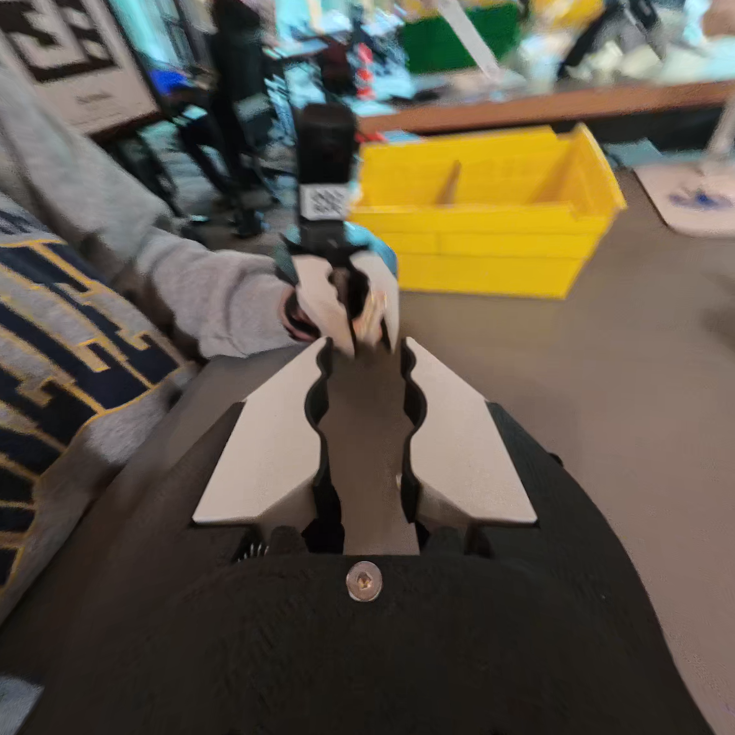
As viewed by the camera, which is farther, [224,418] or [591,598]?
[224,418]

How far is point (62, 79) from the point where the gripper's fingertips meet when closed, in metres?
0.819

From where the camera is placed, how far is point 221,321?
309mm

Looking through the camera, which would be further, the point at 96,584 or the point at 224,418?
the point at 96,584

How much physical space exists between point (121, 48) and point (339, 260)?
75.4 centimetres

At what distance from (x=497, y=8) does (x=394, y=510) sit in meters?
1.055

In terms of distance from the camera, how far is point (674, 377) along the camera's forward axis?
24.9 centimetres

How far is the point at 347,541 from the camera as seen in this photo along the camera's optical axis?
8.09 inches

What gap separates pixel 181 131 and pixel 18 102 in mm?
2753

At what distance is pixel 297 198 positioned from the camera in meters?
0.252

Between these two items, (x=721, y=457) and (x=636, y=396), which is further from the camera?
(x=636, y=396)

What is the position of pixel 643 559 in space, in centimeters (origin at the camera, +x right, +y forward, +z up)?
(15.9, 17.7, -11.0)

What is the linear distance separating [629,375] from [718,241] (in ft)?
0.846

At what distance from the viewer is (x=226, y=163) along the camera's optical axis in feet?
6.694

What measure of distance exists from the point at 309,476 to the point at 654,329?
0.354 meters

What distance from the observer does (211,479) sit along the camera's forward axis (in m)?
0.071

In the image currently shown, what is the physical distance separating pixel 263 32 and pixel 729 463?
2.950m

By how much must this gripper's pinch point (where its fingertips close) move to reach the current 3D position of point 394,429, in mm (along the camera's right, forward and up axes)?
(23, 101, -64)

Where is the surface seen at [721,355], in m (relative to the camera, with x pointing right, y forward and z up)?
(0.295, 0.257, 0.010)

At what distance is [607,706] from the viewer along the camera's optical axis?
0.038 m

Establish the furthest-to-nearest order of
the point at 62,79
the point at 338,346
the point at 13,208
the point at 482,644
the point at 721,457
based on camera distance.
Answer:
1. the point at 62,79
2. the point at 13,208
3. the point at 721,457
4. the point at 338,346
5. the point at 482,644

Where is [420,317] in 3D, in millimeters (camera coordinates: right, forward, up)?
(59, 342, 56)

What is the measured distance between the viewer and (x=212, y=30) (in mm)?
1842

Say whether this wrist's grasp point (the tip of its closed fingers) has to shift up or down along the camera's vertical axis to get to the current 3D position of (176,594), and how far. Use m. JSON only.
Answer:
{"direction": "down", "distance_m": 0.051}

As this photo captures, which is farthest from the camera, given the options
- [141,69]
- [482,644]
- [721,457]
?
[141,69]

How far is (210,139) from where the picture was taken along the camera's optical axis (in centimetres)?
228.8

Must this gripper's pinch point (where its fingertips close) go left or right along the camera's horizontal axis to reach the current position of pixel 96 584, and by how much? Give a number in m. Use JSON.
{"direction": "left", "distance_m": 0.184}
